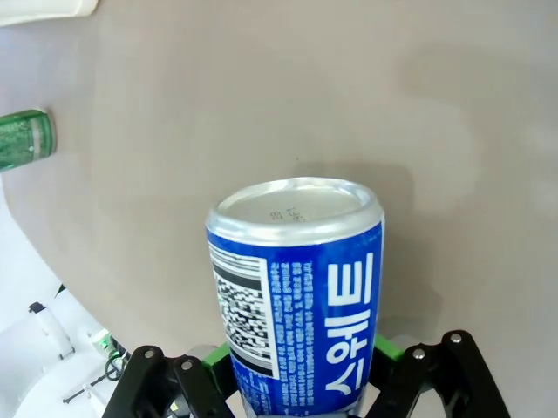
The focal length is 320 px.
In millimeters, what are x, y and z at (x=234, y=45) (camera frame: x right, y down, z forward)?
(-20, -79, 131)

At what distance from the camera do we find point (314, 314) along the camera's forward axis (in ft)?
0.25

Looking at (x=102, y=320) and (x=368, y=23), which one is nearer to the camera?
(x=368, y=23)

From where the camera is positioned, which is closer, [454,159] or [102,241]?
[454,159]

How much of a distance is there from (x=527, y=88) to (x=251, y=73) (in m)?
0.12

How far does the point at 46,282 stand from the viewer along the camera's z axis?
1277 millimetres

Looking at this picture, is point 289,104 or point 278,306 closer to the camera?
point 278,306

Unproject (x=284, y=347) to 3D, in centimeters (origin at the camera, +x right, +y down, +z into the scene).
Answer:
(0.2, 3.6, 7.9)

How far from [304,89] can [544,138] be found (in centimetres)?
9.9

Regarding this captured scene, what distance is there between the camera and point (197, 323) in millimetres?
219

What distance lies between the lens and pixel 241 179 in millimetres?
155

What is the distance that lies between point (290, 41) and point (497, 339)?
0.17 metres

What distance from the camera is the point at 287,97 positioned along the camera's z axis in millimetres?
128

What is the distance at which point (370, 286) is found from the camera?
0.258 feet

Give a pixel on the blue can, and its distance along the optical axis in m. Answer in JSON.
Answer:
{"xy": [296, 279], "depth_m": 0.072}

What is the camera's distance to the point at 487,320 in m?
0.12

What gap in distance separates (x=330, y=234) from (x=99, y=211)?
236 millimetres

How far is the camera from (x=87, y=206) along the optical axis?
0.821 ft
